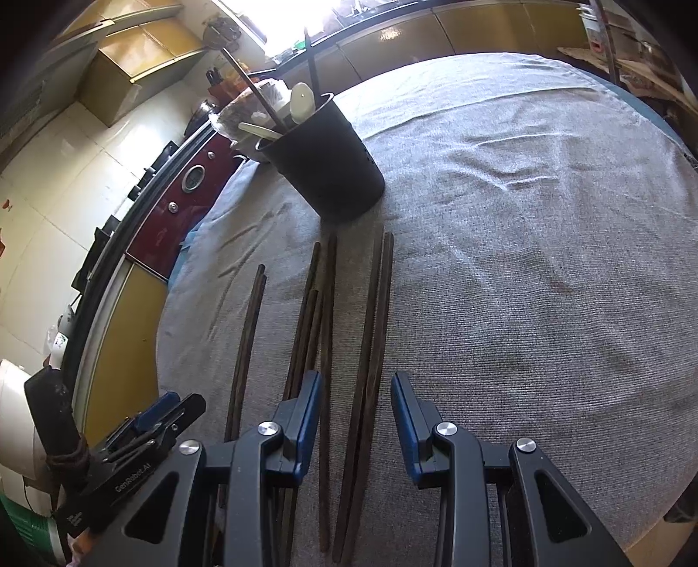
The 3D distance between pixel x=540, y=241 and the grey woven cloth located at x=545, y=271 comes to 23 millimetres.
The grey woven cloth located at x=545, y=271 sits 128 millimetres from the camera.
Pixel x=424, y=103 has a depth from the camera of 292 millimetres.
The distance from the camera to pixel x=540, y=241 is 136 millimetres.
